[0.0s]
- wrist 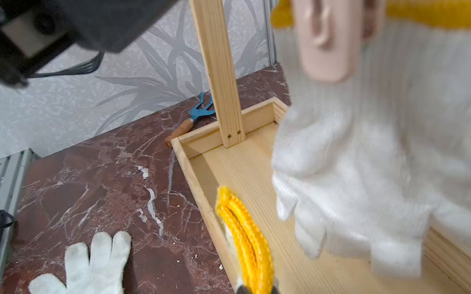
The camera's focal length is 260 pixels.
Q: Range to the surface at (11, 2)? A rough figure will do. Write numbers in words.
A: three inches
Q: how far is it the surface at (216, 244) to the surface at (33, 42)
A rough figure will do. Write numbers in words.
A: eleven inches
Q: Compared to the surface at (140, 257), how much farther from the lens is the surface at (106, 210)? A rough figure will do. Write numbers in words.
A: three inches
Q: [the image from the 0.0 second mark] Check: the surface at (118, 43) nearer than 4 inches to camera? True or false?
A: true
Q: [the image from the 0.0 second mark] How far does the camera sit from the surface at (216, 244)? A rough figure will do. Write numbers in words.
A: thirteen inches
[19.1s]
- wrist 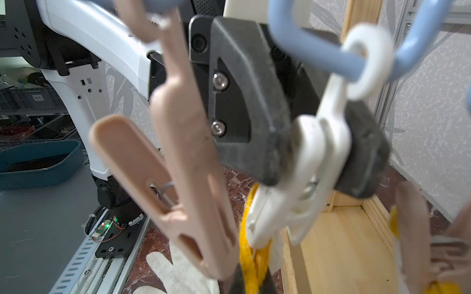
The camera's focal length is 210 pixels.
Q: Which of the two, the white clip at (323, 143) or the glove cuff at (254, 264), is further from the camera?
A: the glove cuff
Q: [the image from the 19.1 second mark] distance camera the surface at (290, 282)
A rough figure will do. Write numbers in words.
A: thirteen inches
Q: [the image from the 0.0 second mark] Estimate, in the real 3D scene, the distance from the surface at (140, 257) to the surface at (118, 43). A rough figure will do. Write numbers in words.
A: fifteen inches
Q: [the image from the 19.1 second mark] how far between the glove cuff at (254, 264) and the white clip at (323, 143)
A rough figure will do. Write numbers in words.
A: two inches
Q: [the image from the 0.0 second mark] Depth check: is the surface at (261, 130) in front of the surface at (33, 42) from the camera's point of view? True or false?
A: false
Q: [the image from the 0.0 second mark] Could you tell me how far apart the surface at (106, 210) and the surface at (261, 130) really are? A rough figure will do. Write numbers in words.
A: thirteen inches
